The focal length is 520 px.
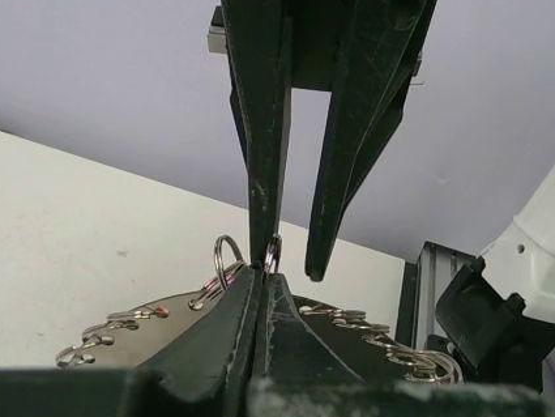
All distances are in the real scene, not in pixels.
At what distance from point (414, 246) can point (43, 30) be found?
627 mm

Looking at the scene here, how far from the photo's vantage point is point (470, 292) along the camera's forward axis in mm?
404

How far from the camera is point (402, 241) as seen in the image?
0.736m

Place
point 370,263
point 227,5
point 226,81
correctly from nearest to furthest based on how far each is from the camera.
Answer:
point 227,5 → point 370,263 → point 226,81

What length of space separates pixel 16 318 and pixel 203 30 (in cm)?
43.0

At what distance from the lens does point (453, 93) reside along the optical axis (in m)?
0.634

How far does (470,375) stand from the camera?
41.0 centimetres

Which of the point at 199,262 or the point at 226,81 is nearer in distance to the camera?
the point at 199,262

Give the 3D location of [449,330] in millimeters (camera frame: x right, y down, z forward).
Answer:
(140, 98, 411)

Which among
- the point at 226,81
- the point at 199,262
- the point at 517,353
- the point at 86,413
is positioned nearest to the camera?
the point at 86,413

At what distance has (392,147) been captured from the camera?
684 millimetres

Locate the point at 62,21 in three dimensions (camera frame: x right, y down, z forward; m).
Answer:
(-0.311, -0.269, 0.746)

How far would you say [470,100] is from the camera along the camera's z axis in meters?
0.632

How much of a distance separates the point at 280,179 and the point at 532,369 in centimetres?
32.1

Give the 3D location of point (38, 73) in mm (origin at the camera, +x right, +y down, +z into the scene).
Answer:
(-367, -207, 793)

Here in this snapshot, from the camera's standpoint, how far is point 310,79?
0.182 meters

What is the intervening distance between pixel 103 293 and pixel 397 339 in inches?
12.28

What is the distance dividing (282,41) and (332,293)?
48.1 centimetres

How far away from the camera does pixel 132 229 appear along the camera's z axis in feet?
2.068

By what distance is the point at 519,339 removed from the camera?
37.3 cm

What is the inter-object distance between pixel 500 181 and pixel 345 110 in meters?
0.589

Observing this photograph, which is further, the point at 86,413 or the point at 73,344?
the point at 73,344

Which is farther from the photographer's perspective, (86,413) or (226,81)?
(226,81)
